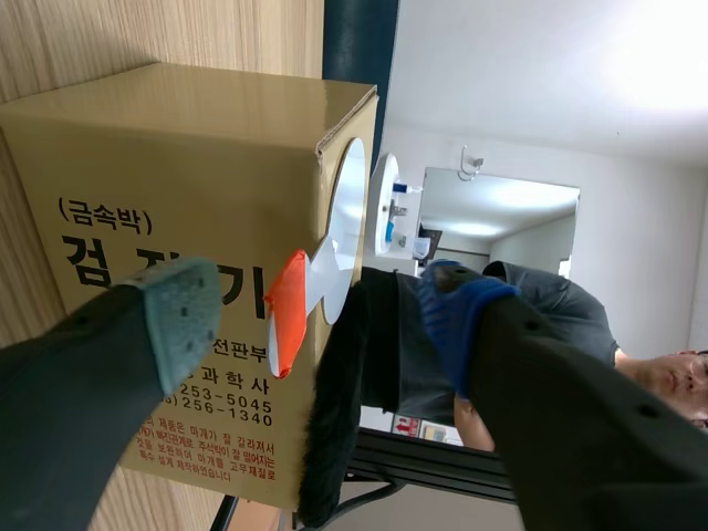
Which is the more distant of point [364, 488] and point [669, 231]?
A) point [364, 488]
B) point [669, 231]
B)
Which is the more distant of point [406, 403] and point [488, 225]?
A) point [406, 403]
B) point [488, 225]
B)
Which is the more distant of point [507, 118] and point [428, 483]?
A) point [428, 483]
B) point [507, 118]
B)
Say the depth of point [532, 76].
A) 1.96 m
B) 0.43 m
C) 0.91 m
A)
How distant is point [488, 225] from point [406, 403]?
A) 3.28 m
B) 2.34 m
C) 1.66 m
B)
